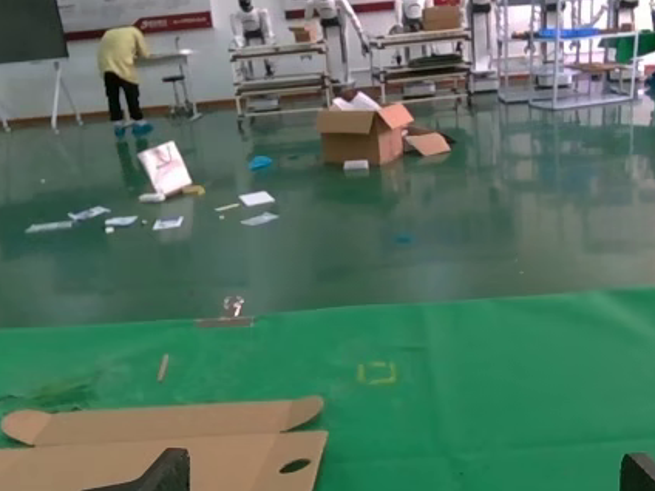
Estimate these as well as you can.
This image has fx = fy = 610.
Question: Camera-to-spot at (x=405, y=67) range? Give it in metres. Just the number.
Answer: 6.64

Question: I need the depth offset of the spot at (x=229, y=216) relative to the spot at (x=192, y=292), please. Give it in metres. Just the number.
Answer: 0.99

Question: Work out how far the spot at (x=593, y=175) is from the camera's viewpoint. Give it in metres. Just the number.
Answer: 4.05

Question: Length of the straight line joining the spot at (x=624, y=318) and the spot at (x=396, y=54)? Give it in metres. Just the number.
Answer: 6.44

